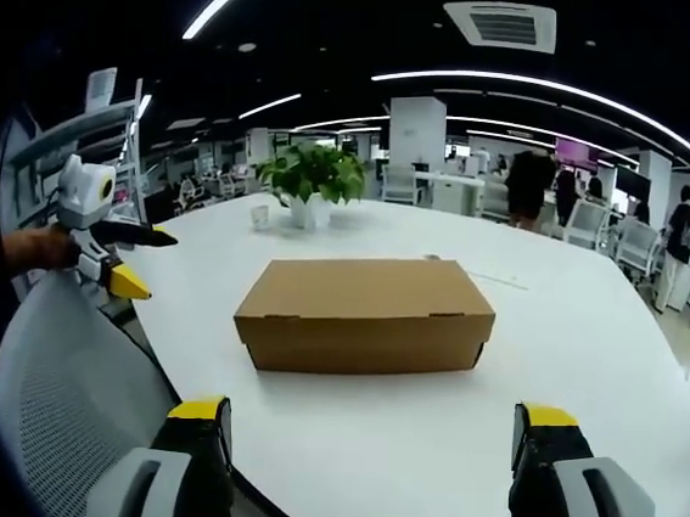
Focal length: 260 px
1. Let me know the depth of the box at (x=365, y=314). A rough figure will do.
264 mm.
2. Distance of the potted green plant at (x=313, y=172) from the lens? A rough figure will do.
786 mm.
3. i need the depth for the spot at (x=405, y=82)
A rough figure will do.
4318 mm.
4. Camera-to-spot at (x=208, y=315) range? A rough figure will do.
422 mm.
